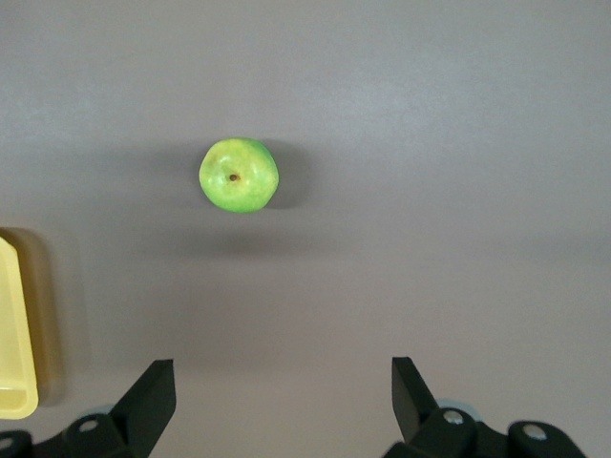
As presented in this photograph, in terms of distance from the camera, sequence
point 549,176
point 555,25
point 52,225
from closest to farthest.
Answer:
1. point 555,25
2. point 549,176
3. point 52,225

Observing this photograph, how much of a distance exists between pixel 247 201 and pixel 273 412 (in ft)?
1.040

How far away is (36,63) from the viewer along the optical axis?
409 mm

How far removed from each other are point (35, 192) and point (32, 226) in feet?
0.147

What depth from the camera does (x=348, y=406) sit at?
50.8 centimetres

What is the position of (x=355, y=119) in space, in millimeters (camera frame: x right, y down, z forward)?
(53, -124, 412)

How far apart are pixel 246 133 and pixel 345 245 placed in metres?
0.175

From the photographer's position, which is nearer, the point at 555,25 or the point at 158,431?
the point at 158,431

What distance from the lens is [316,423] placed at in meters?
0.517

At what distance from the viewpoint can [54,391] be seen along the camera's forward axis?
0.518 meters

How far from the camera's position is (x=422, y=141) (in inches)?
16.37

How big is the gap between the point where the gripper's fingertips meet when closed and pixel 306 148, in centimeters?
30.1

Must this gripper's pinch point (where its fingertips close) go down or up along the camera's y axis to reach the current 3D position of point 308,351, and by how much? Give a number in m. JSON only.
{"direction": "down", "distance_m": 0.101}

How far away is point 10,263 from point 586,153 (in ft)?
2.227

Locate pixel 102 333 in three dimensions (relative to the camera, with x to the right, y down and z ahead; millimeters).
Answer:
(-275, 138, 492)

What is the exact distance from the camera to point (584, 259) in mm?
444

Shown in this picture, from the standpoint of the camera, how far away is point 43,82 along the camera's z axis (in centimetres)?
41.4

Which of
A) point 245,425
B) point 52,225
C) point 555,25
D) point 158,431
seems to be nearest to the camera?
point 158,431

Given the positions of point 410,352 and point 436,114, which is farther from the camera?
point 410,352

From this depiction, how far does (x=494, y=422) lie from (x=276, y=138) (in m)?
0.480

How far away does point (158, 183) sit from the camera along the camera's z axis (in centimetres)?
43.9

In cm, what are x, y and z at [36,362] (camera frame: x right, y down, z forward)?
(-37.5, 18.2, 50.6)

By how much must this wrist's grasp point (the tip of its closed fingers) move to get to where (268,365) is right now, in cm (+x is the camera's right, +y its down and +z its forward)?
(-4.2, 12.3, 33.2)

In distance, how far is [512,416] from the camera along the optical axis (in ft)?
1.651

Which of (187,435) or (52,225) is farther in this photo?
(187,435)

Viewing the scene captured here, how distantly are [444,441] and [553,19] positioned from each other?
0.452 m

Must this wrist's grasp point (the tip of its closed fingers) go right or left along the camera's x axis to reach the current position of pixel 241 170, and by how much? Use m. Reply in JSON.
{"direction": "left", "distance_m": 0.055}
